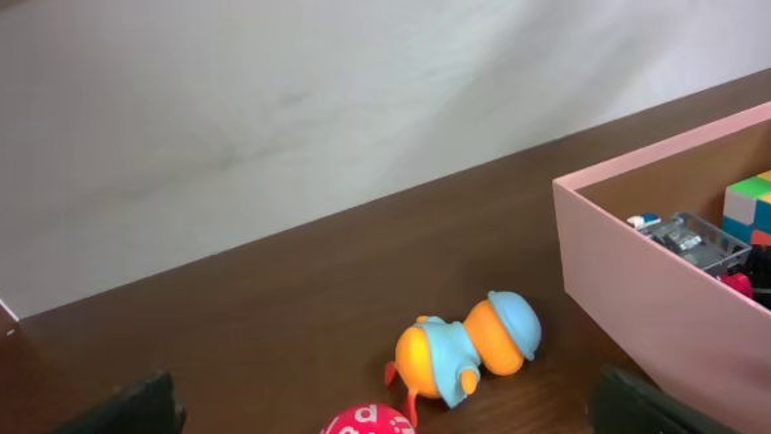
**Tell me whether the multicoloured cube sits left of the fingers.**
no

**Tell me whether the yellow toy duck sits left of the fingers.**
no

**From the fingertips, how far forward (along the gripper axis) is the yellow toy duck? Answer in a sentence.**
That'd be 15.5 cm.

